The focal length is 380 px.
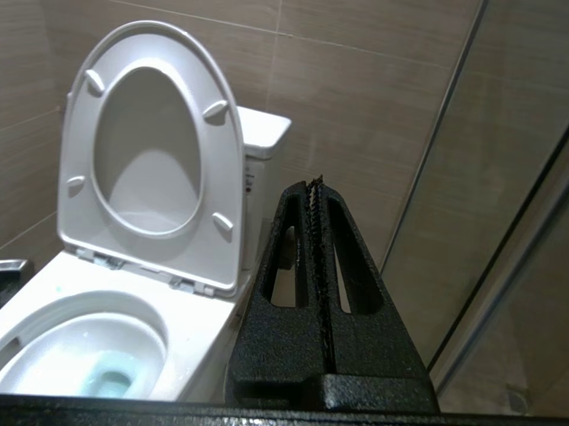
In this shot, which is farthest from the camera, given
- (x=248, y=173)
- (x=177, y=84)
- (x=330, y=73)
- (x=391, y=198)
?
(x=391, y=198)

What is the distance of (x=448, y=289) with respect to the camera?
954mm

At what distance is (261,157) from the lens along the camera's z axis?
2.205ft

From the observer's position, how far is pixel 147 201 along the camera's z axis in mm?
747

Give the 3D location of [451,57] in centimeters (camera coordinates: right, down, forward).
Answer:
(31.3, -29.6, 73.9)

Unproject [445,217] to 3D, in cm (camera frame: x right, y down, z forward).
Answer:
(35.0, 1.0, 86.1)

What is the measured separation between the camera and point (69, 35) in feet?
3.082

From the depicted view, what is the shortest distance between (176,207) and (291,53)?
1.317 feet

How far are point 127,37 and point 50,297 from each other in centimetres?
49.6

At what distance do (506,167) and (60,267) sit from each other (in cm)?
92.9

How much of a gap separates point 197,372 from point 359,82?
637 mm

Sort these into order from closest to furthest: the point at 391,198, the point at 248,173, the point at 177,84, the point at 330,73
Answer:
the point at 177,84 < the point at 248,173 < the point at 330,73 < the point at 391,198

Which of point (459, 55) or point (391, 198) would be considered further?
point (391, 198)

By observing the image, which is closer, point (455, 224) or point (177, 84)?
point (177, 84)

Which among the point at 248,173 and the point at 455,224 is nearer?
the point at 248,173

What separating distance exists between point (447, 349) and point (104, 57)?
3.287 ft

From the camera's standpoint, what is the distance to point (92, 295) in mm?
743

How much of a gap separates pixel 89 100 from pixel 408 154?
644 millimetres

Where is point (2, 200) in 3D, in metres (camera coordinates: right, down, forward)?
(-0.737, -0.033, 0.963)

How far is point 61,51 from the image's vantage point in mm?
965

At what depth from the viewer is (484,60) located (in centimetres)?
71.4

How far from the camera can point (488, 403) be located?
1.056 meters

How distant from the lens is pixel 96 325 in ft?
2.515
